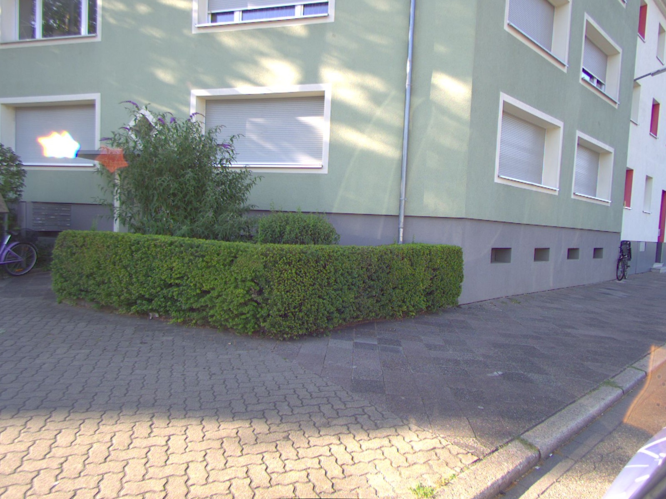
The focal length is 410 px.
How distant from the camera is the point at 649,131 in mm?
16175

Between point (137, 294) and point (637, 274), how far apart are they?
1702cm

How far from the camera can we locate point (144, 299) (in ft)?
17.3

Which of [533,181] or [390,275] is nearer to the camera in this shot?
[390,275]

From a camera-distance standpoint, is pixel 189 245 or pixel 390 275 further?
pixel 390 275

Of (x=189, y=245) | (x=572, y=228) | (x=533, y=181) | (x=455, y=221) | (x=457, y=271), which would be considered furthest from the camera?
(x=572, y=228)

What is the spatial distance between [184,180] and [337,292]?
2.88 m

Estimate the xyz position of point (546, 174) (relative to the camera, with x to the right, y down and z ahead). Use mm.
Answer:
(5346, -1818, 10494)

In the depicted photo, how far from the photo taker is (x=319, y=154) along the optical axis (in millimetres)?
8641

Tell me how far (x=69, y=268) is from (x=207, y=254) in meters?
2.24

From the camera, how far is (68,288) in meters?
5.61

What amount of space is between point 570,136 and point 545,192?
75.7 inches

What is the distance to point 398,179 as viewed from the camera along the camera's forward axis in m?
7.93

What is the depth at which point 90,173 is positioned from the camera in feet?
31.2

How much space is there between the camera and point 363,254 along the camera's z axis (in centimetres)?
561

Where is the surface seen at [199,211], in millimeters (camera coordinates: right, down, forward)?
(-2072, -572, 6325)

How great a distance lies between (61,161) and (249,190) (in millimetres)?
5360

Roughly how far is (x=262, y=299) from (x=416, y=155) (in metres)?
4.42

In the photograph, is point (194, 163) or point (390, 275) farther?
point (194, 163)

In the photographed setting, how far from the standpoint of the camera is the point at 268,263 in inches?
191

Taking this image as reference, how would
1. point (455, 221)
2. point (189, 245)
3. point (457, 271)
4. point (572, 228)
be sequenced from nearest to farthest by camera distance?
point (189, 245), point (457, 271), point (455, 221), point (572, 228)

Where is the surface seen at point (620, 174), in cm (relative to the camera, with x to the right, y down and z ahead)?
(910, -229, 1331)

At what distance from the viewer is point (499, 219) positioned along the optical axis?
8.60m
